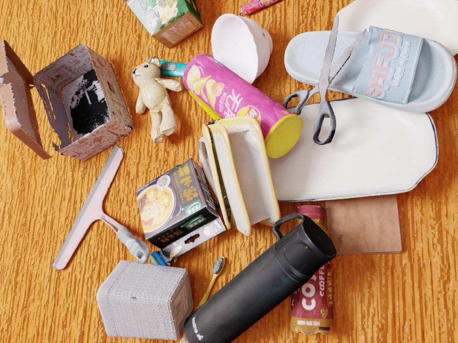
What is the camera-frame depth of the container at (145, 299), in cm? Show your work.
Edge pixels: (96, 299), (192, 299)
Real span parallel to the image plane ≈ 14.5 cm
Apparent span = 192 - 96 = 96 px
Focal length ≈ 440 px
Distance = focal length × real span / apparent span = 440 × 14.5 / 96 = 66.5 cm
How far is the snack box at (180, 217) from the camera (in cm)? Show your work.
Edge pixels: (143, 233), (211, 194)
Real span parallel to the image plane ≈ 12.5 cm
Apparent span = √((211 - 143)² + (233 - 194)²) = 78 px
Distance = focal length × real span / apparent span = 440 × 12.5 / 78 = 70.5 cm
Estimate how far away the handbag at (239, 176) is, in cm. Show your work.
Edge pixels: (222, 118), (249, 236)
Real span parallel to the image plane ≈ 18.0 cm
Apparent span = √((249 - 222)² + (236 - 118)²) = 121 px
Distance = focal length × real span / apparent span = 440 × 18.0 / 121 = 65.5 cm
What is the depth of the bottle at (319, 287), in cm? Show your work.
Edge pixels: (311, 204), (311, 334)
Real span parallel to the image plane ≈ 18.4 cm
Apparent span = 334 - 204 = 130 px
Distance = focal length × real span / apparent span = 440 × 18.4 / 130 = 62.3 cm
